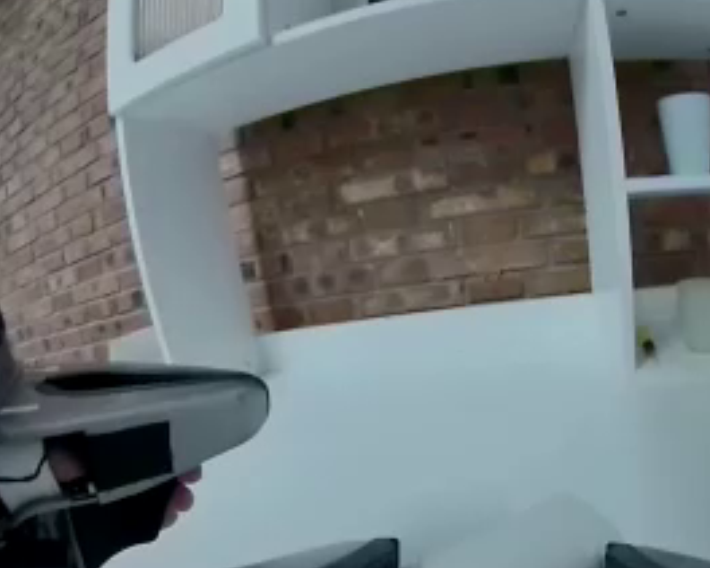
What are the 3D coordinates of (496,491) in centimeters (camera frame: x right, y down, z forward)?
(10.7, 16.9, 29.0)

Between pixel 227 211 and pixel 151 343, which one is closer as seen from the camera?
pixel 227 211

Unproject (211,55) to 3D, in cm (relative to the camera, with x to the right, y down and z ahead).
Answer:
(-21.1, -31.0, 56.2)

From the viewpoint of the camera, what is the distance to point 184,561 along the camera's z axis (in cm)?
30.7

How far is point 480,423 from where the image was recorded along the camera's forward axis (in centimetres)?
42.1

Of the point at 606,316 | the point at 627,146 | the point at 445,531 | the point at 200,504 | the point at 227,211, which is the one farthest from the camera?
the point at 227,211

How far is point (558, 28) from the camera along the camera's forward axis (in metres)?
0.506

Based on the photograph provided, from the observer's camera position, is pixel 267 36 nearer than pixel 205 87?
Yes

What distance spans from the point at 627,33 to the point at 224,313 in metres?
0.840

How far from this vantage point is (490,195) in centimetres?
76.0

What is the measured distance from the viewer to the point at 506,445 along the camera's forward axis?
35.7 cm

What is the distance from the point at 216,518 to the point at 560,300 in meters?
0.614

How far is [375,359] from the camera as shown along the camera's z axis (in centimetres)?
81.0

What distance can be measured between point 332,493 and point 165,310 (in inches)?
18.81

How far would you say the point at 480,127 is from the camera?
75.1cm

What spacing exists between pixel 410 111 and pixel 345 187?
0.197 m

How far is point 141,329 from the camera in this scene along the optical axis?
1120 millimetres

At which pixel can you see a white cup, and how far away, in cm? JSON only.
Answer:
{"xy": [689, 130], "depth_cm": 42.0}
